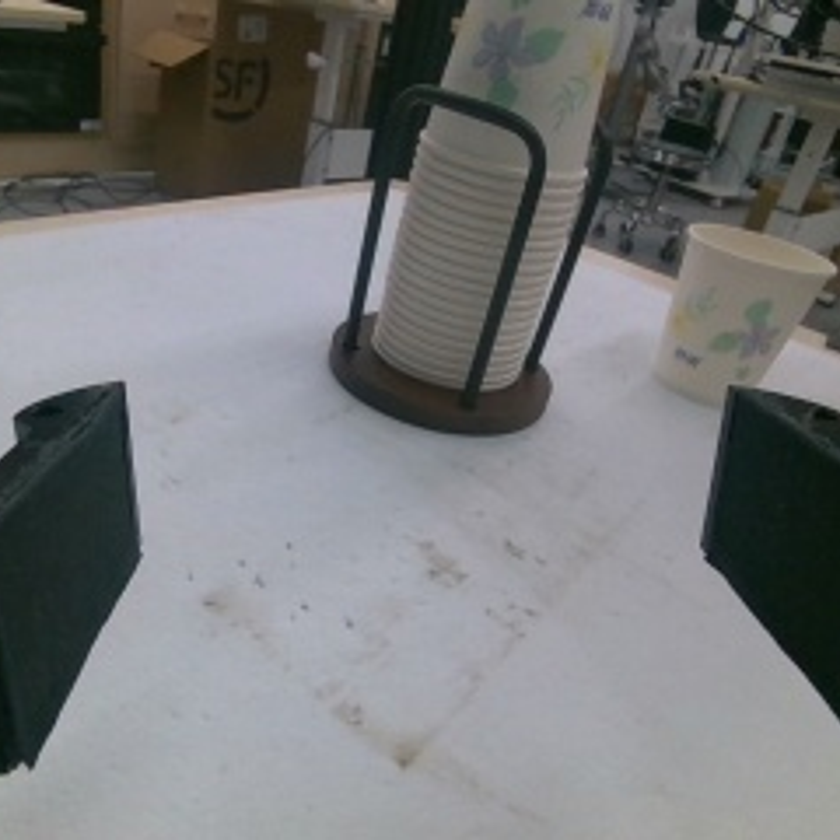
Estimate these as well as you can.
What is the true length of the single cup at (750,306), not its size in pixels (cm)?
roughly 9.8cm
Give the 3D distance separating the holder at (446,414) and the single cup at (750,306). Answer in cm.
roughly 17.3cm
